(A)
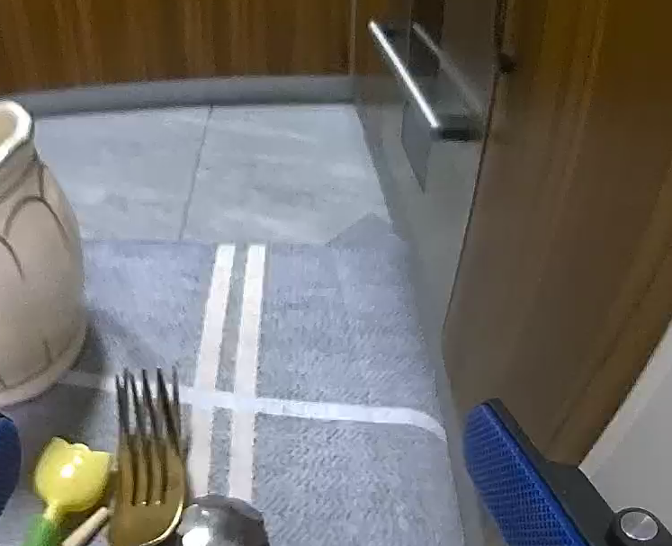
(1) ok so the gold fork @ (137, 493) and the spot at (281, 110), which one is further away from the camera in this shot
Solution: The spot at (281, 110)
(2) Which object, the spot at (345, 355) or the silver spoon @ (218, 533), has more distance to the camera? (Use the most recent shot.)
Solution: The spot at (345, 355)
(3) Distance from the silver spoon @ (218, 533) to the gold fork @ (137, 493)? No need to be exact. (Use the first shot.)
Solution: 28 millimeters
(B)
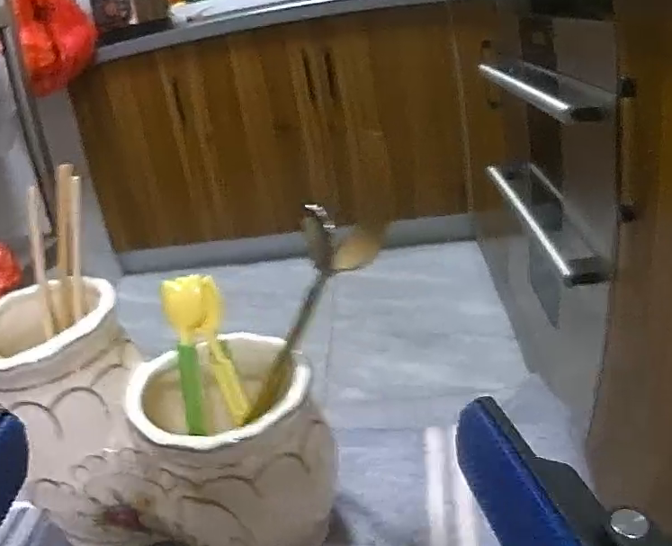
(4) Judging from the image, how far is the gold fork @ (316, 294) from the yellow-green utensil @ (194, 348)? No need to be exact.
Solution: 66 millimeters
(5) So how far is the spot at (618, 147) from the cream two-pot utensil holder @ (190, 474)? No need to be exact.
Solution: 522 millimeters
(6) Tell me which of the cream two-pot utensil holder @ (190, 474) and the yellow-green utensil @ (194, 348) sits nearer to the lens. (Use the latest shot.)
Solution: The cream two-pot utensil holder
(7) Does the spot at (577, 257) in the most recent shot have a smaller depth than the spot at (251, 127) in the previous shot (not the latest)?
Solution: Yes
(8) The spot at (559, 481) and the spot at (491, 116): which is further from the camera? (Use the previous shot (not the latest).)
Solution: The spot at (491, 116)
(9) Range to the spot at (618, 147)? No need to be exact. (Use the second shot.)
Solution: 521 millimeters
